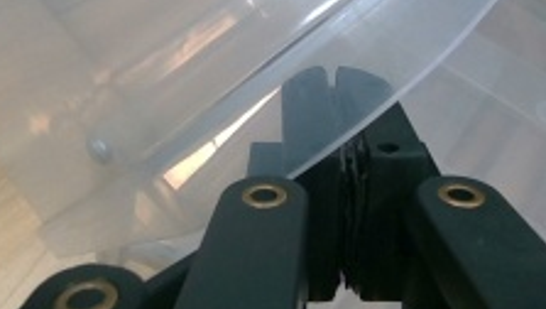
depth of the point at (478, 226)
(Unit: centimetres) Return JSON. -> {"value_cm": 7.0}
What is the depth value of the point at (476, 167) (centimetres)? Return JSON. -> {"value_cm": 37.3}
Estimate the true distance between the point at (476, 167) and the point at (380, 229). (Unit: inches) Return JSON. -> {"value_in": 12.3}
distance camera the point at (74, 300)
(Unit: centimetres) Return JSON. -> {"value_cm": 6.3}
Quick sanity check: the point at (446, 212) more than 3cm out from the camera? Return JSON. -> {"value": true}
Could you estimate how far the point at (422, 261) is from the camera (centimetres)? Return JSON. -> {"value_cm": 7.9}
